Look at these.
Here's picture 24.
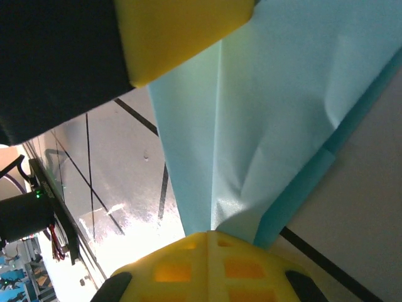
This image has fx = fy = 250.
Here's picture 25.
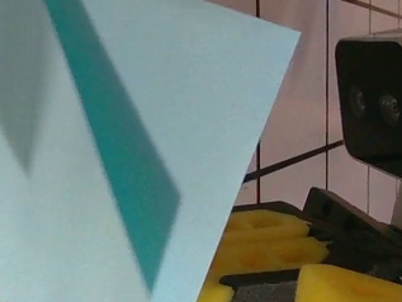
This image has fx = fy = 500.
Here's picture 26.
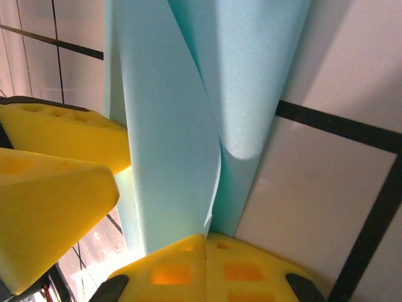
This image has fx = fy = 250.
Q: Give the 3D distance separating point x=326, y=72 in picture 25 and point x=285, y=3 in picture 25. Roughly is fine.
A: About 74 mm.
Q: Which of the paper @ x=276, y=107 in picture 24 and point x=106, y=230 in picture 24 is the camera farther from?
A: Looks like point x=106, y=230 in picture 24.
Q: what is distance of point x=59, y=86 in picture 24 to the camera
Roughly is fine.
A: Approximately 50 mm.
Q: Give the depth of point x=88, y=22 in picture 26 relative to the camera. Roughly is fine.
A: It's 131 mm away.
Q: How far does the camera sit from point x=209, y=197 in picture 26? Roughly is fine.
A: 85 mm, roughly.
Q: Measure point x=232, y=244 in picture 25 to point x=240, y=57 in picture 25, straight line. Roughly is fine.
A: Roughly 70 mm in a straight line.
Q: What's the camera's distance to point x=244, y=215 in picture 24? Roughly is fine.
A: 81 mm, roughly.
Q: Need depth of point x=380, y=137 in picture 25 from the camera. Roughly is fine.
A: Roughly 162 mm.
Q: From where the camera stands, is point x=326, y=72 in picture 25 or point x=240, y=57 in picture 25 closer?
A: Point x=240, y=57 in picture 25 is nearer the lens.
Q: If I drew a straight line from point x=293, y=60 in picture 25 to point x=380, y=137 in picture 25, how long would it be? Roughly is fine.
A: 133 mm or so.
